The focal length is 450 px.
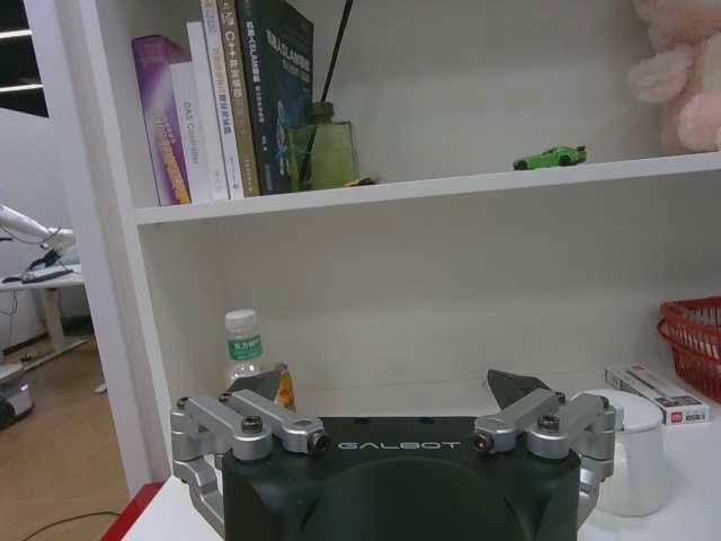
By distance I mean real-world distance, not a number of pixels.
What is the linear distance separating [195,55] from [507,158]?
47.3 cm

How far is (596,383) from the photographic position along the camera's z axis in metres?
0.719

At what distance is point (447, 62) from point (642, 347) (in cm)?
57.4

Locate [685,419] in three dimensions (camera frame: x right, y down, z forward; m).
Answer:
(0.427, 0.188, 0.582)

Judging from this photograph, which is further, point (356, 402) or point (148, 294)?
point (356, 402)

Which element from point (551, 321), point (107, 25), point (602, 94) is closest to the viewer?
point (107, 25)

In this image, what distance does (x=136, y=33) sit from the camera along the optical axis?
549 millimetres

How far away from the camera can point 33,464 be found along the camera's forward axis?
82.76 inches

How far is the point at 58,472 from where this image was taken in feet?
6.612

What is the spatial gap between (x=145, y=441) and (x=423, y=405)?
548mm

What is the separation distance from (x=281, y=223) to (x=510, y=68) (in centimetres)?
43.9

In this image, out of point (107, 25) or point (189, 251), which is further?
point (189, 251)

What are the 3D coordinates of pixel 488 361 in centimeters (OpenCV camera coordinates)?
(21.9, 14.6, 77.2)

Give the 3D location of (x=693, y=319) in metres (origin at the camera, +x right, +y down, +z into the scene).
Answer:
(0.544, 0.069, 0.723)

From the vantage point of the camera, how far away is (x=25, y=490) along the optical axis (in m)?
1.905

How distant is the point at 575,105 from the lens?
684mm

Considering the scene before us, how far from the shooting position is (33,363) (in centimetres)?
351.0

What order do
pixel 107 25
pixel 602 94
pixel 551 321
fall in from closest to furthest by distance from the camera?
pixel 107 25, pixel 602 94, pixel 551 321

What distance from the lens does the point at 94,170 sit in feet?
2.484

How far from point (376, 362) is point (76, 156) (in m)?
0.627

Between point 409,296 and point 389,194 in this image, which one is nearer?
point 389,194

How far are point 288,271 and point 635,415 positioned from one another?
1.756ft

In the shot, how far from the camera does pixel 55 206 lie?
429.5cm
